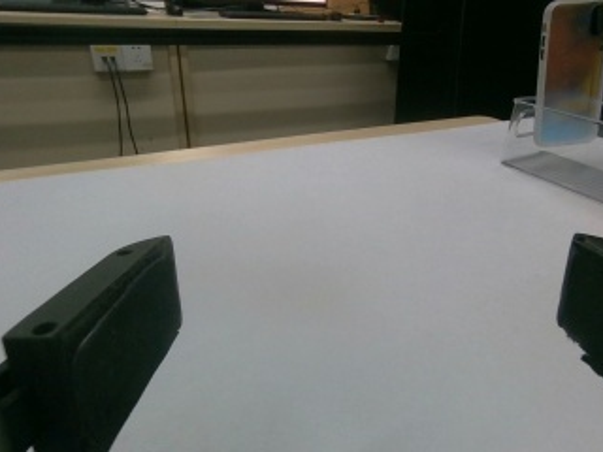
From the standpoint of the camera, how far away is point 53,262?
26.8cm

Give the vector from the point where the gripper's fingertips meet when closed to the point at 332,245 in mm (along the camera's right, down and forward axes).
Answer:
(5, 8, 184)

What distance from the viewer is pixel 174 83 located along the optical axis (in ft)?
4.664

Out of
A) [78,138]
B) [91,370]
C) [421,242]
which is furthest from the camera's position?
[78,138]

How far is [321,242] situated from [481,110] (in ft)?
4.246

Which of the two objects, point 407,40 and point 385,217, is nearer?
point 385,217

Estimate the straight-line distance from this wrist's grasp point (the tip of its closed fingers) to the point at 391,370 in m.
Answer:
0.112

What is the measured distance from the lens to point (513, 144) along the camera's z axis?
43.9 centimetres

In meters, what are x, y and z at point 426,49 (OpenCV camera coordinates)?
(0.434, -0.610, 1.380)

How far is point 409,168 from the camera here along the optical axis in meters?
0.431

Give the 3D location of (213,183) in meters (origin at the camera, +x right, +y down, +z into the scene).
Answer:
(-0.078, -0.038, 0.375)

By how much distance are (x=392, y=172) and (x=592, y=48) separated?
24.7 cm

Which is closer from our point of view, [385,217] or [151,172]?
[385,217]

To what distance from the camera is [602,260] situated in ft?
0.249

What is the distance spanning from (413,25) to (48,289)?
138.6 cm

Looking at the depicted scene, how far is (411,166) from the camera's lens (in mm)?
435

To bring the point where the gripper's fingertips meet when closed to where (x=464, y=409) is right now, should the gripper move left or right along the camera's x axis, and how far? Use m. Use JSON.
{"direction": "right", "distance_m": 0.056}

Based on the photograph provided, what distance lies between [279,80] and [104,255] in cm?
146.6

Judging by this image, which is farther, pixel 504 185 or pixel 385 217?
pixel 504 185

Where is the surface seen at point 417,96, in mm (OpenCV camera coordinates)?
(427, -475, 1473)

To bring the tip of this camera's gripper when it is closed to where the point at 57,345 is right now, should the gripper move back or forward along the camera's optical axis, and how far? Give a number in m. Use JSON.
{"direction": "back", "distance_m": 0.054}

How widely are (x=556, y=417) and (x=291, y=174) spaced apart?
0.293 meters

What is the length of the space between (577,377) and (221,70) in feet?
4.929

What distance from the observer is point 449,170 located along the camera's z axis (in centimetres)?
43.3

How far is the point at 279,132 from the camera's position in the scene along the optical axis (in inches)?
67.97

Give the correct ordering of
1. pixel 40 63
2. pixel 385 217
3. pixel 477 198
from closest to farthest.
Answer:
pixel 385 217
pixel 477 198
pixel 40 63

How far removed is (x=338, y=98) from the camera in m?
1.796
